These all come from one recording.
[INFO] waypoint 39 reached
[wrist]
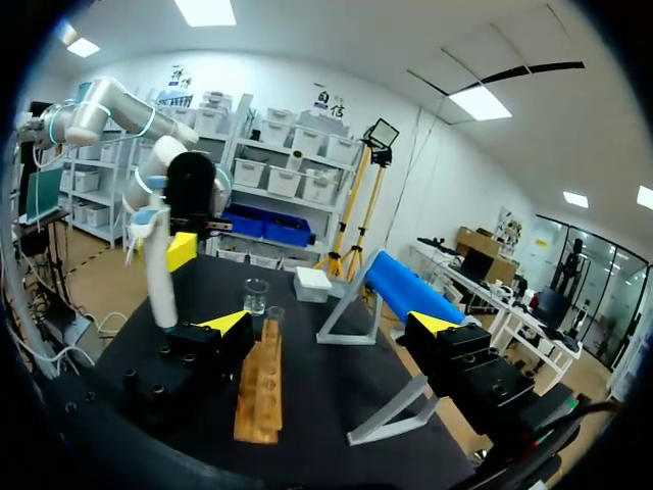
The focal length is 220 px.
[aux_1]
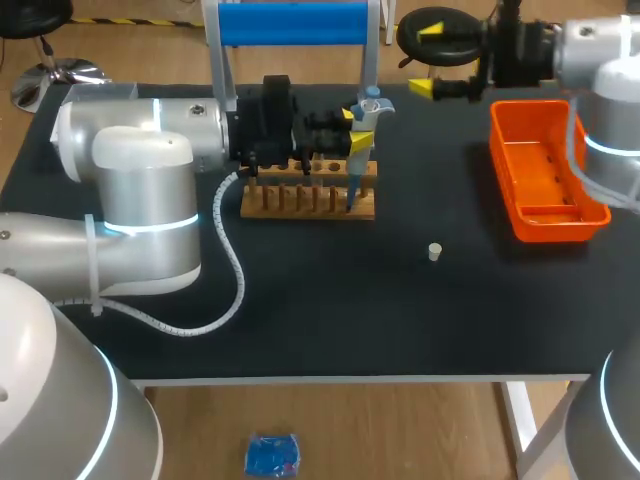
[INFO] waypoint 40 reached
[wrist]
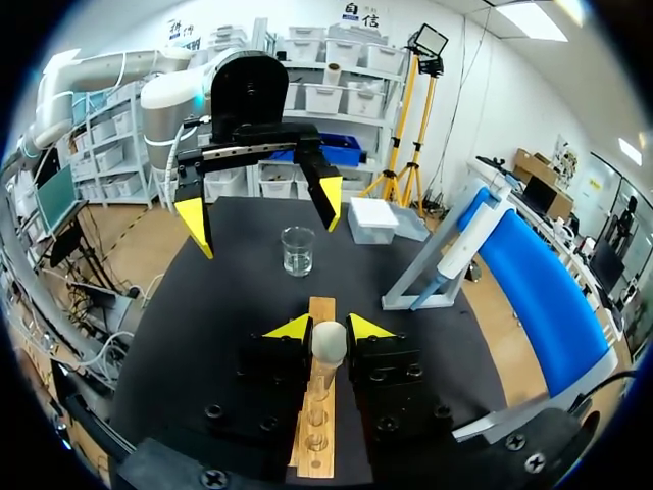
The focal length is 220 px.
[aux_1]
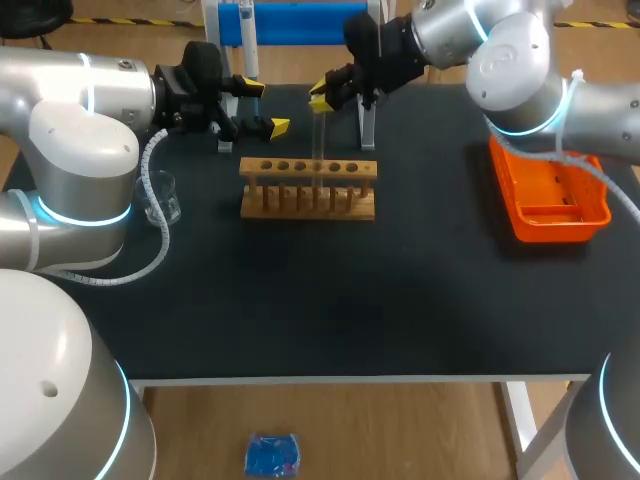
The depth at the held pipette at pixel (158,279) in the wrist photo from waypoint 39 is 0.14 m.
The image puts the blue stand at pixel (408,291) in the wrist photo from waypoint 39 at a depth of 0.33 m.
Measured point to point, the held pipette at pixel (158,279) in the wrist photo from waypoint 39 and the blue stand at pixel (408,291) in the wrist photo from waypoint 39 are 0.33 m apart.
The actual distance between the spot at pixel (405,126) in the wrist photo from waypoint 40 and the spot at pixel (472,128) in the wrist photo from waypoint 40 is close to 0.95 m.
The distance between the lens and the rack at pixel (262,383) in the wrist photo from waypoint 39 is 0.25 m.
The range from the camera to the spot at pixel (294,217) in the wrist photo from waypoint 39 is 2.42 m.
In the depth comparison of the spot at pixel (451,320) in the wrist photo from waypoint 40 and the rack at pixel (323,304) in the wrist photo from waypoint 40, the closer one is the rack at pixel (323,304) in the wrist photo from waypoint 40.
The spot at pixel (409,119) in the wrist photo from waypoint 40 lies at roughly 1.91 m from the camera.
